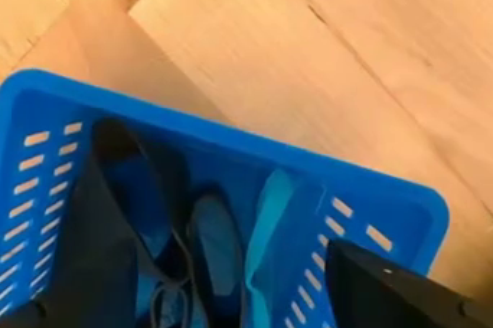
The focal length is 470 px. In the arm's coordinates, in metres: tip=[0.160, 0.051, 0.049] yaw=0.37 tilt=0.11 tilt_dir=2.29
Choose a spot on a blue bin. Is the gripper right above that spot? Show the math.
Blue bin: at (36, 197)
Where the gripper would land: (230, 188)
Error right in the picture ≈ -0.059 m
Error up in the picture ≈ 0.006 m
Picture right, in the arm's axes = (cos(yaw), sin(yaw)) = (cos(0.37), sin(0.37)) = (0.932, 0.362)
Picture up, in the arm's axes = (-sin(yaw), cos(yaw)) = (-0.362, 0.932)
Move = error right · picture right + error up · picture up = -0.059 · (0.932, 0.362) + 0.006 · (-0.362, 0.932) = (-0.057, -0.016) m
Target = tip + move = (0.160, 0.051) + (-0.057, -0.016) = (0.103, 0.035) m
Distance to move = √((-0.057)² + (-0.016)²) = 0.059 m
Lined up (within 0.02 m)? 0.059 ≥ 0.02, so no
